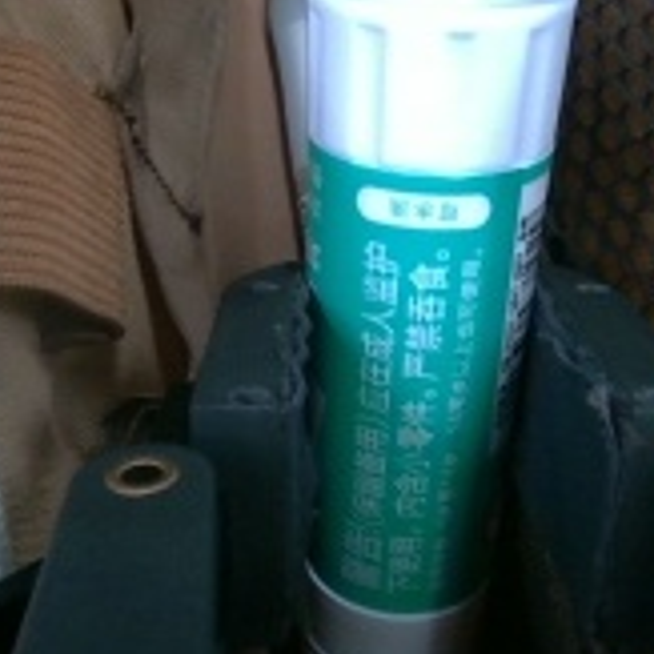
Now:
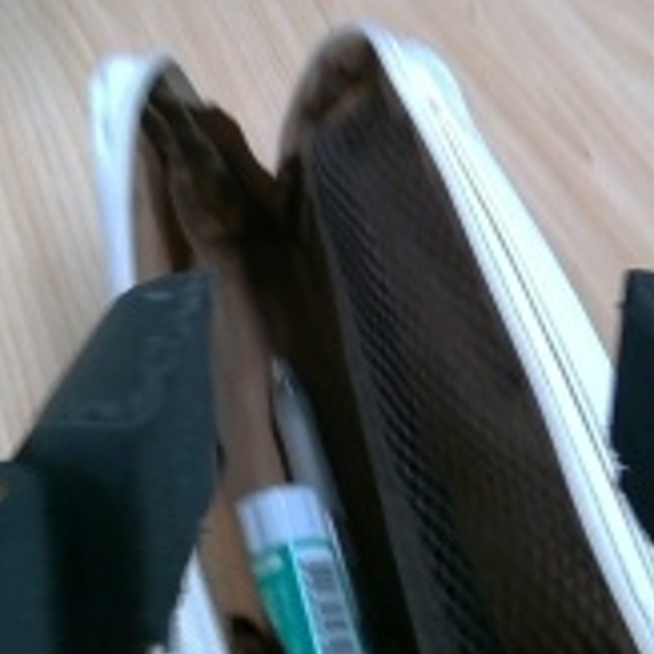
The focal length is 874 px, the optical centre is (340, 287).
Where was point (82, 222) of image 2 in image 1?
out of view
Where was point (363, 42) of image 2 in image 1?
out of view
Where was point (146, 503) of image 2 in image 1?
on the gripper
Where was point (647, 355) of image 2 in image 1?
on the gripper
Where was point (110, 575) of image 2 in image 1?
on the gripper
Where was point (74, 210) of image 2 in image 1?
out of view
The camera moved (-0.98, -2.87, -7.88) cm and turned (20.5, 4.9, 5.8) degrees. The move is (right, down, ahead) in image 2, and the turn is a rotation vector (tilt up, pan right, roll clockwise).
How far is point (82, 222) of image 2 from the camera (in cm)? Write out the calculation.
Same point in image 1: out of view, so can't triangulate
Depth ≈ 30.5 cm
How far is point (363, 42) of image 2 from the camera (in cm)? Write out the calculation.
Same point in image 1: out of view, so can't triangulate
Depth ≈ 21.4 cm
